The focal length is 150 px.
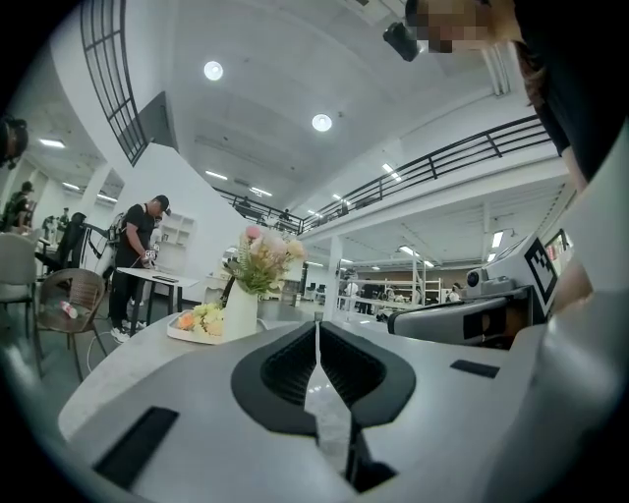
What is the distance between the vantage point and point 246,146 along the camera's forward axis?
4.124 metres

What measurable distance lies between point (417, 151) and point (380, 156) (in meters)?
1.083

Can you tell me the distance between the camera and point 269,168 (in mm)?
5107

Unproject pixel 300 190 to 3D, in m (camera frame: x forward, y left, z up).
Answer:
(5.691, 0.595, 2.460)

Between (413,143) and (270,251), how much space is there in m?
4.340

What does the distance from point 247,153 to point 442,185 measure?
18.583ft

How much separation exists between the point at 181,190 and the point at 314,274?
5.066 metres

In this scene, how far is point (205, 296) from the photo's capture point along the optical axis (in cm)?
272.4

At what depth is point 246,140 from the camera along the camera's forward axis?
12.780 feet

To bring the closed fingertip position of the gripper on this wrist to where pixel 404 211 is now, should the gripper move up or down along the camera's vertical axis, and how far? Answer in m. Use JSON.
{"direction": "up", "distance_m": 0.815}

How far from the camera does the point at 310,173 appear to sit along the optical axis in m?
5.189

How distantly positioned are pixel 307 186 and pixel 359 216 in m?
2.960

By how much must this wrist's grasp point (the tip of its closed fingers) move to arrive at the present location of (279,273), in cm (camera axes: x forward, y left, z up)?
(16.7, 7.6, 1.0)

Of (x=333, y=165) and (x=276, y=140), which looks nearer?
(x=276, y=140)

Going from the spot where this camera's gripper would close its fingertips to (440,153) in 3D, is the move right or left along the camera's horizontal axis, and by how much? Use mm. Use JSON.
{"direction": "right", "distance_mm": 2432}

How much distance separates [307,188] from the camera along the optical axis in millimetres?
5442

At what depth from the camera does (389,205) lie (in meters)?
2.759

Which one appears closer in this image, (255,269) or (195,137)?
(255,269)

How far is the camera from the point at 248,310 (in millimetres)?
271

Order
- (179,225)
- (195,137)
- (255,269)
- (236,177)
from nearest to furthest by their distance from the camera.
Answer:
(255,269), (179,225), (195,137), (236,177)

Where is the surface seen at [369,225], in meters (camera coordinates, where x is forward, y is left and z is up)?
(3.260, -1.235, 0.591)

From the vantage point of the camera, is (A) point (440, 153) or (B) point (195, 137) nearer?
(A) point (440, 153)

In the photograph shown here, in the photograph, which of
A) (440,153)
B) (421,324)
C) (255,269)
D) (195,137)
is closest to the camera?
(421,324)

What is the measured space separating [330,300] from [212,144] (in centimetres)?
629.8

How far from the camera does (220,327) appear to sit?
0.334m

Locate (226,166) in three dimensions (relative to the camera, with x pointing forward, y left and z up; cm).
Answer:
(472.2, 337.5, 323.9)

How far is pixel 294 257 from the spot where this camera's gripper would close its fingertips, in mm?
193
